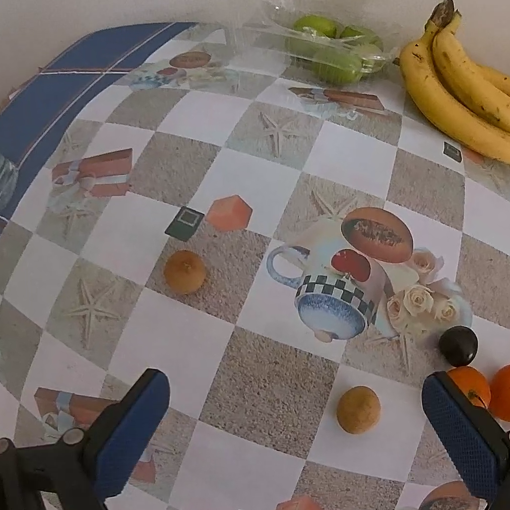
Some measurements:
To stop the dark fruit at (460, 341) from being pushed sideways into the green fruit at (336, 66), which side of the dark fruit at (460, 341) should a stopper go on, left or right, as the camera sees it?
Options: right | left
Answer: left
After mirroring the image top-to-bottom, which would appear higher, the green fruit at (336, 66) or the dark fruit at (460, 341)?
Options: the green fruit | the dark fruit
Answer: the dark fruit
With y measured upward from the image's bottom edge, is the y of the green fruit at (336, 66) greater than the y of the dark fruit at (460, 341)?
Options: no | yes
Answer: yes
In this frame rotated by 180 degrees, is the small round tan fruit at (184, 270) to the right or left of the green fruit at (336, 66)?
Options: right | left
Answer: right
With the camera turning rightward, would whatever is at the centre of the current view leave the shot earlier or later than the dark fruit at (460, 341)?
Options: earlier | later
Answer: earlier
